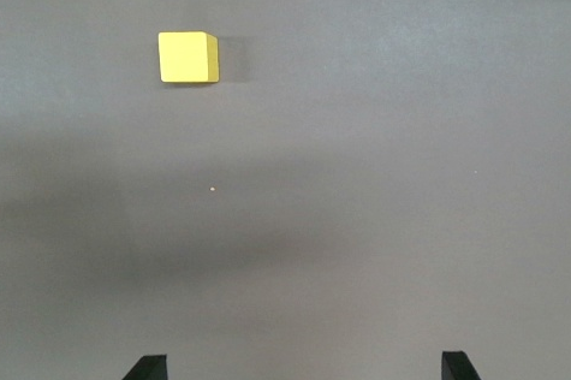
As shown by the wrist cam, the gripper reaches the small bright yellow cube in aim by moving up.
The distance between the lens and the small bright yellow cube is 47 cm.
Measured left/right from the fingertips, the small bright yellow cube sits 14 cm left.
